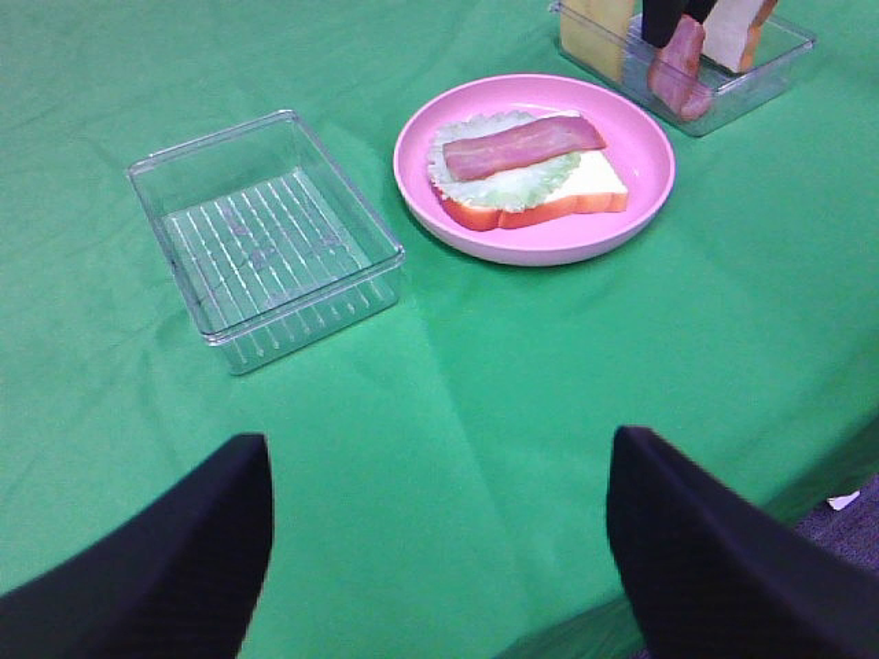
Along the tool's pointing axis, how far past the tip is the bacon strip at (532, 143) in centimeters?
Still 43 centimeters.

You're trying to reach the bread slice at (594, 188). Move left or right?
Pretty sure it's right.

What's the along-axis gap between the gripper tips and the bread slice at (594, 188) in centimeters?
39 centimeters from the fingertips.

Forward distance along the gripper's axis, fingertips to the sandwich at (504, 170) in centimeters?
Approximately 41 centimeters.

